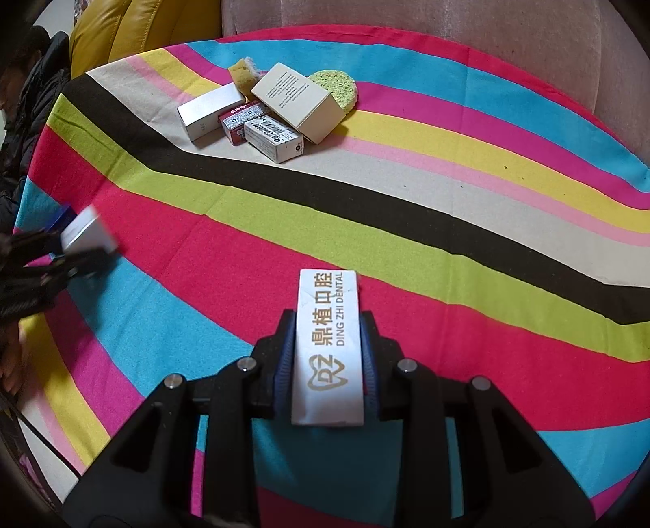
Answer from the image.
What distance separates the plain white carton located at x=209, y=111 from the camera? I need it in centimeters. 23.9 cm
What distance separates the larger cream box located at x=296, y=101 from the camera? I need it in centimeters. 21.7 cm
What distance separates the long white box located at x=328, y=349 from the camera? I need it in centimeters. 10.5 cm
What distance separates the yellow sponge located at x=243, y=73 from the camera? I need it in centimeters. 23.1 cm
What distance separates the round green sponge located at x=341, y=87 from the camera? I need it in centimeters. 26.1 cm
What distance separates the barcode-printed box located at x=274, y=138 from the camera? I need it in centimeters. 22.4 cm
